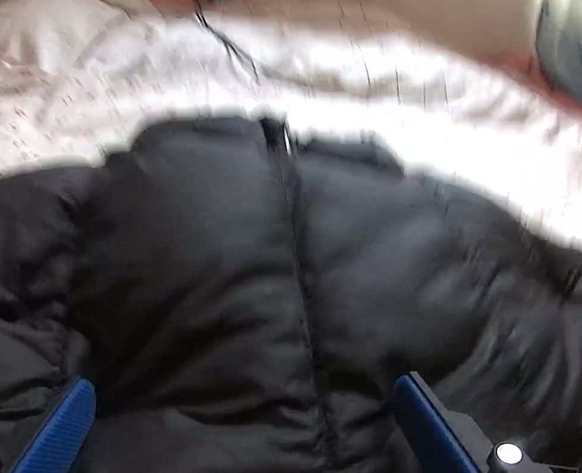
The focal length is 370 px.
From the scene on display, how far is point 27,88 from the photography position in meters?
0.37

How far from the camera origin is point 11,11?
362 mm

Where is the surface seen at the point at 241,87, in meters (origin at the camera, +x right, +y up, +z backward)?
(-0.063, 0.207, -0.473)

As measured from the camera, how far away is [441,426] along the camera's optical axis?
82 mm

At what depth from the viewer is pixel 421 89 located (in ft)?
1.90

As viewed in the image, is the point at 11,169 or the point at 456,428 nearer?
the point at 456,428

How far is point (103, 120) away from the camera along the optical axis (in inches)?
14.32

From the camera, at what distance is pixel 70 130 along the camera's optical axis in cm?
34.8

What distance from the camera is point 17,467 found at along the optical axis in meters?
0.05

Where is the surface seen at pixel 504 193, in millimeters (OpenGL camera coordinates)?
(282, 63, -422)

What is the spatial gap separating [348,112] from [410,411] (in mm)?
446

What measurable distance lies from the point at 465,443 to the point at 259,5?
0.84 meters

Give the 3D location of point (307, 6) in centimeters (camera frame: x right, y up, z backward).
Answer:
(5.4, 52.0, -71.3)

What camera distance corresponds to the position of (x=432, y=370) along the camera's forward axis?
139 millimetres

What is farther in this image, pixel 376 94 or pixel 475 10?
pixel 475 10

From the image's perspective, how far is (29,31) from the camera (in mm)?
374

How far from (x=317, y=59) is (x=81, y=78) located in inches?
14.07

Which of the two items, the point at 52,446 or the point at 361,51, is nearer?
the point at 52,446

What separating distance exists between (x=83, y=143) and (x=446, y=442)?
38.9 cm

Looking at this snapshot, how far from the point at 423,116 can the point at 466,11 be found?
2.035 feet

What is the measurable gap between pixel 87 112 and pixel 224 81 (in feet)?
0.63

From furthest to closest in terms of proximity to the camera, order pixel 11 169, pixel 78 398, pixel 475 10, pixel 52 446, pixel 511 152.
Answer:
pixel 475 10 → pixel 511 152 → pixel 11 169 → pixel 78 398 → pixel 52 446

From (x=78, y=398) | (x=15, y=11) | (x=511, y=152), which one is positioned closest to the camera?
(x=78, y=398)
